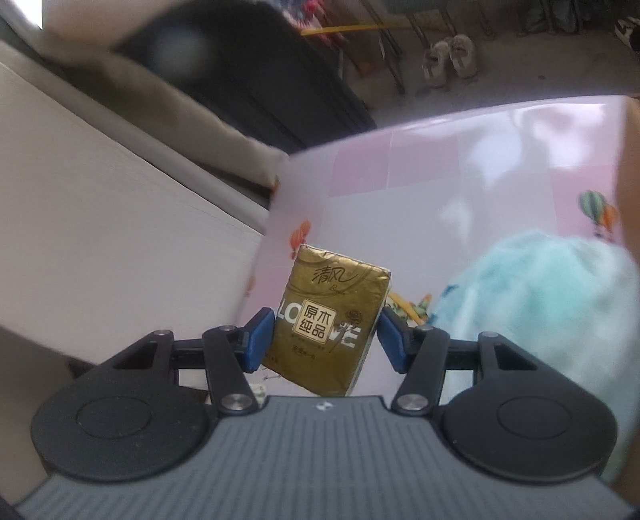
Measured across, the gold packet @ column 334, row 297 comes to 40 millimeters.
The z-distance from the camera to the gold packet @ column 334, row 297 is 114 millimeters.
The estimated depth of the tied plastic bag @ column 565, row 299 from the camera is 145 millimeters.
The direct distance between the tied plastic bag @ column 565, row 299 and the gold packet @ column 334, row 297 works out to 157 millimeters.
